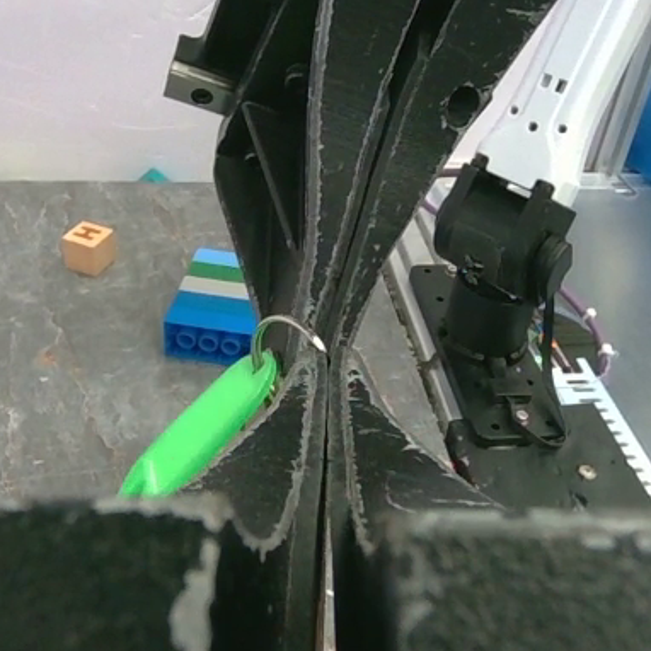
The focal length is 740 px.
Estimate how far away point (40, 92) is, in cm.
70.9
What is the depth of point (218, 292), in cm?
54.7
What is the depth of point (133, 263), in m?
0.62
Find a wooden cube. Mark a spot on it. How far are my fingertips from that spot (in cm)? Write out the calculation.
Where the fingertips would meet: pixel (328, 364), depth ≈ 14.9 cm
Wooden cube: pixel (89, 242), depth ≈ 58.9 cm
Forward = object depth - fingertip depth = 58.9 - 14.9 = 44.0 cm
Right of the fingertips ≈ -19.7 cm
Down from the fingertips ≈ -4.2 cm
Distance = √(forward² + right² + down²) = √(44.0² + (-19.7)² + (-4.2)²) = 48.4 cm
